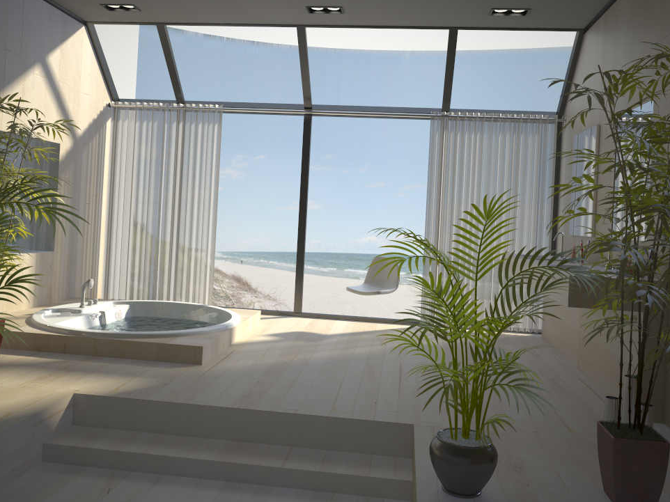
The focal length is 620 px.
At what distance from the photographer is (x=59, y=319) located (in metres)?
4.79

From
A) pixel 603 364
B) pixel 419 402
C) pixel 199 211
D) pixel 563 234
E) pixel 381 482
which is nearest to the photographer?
pixel 381 482

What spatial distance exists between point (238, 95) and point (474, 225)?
14.5 m

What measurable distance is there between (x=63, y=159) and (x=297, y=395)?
134 inches

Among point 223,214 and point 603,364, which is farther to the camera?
point 223,214

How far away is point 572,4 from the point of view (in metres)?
4.63

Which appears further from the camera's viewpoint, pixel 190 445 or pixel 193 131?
pixel 193 131

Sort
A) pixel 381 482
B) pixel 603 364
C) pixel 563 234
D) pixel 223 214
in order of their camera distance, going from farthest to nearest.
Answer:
pixel 223 214 > pixel 563 234 > pixel 603 364 > pixel 381 482

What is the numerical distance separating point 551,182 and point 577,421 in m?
2.99

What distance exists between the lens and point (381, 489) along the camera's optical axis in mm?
2949

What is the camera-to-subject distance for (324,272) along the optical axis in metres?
16.5

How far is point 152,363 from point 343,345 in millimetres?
1555

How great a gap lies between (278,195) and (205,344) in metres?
12.3

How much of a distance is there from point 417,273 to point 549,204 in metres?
10.5

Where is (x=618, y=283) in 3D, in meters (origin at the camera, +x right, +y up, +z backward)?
(1.07, -0.12, -2.35)

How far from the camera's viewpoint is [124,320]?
215 inches

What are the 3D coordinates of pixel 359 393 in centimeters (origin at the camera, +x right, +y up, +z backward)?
(14, -84, -369)

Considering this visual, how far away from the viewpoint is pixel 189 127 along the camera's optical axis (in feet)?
20.5

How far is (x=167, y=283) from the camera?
6353 mm

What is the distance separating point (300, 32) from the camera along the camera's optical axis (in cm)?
554

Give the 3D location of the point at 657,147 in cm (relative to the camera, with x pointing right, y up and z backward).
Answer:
(120, 38, -227)

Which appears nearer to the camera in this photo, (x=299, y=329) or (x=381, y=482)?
(x=381, y=482)

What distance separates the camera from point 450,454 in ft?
7.66
